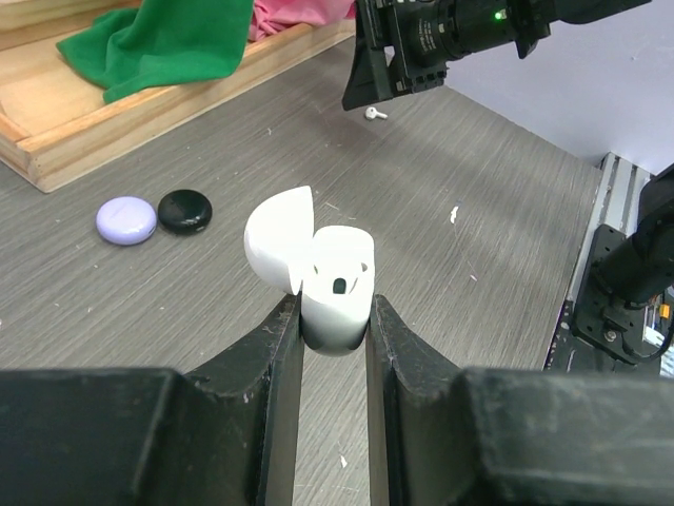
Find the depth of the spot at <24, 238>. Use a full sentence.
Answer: Measured from the camera, the spot at <24, 238> is 34.8 centimeters away.
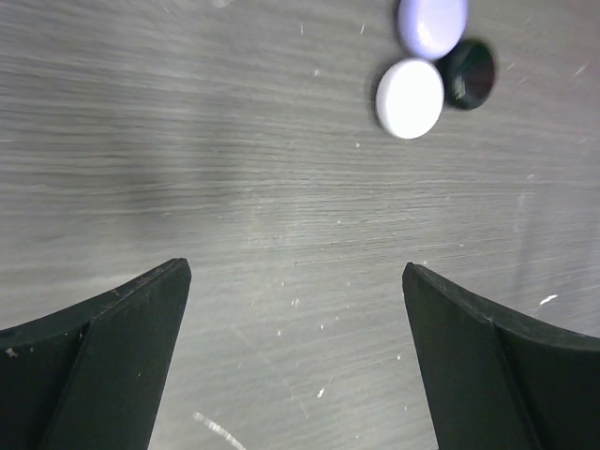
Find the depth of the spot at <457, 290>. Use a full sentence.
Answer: Measured from the camera, the spot at <457, 290> is 11.0 centimeters away.
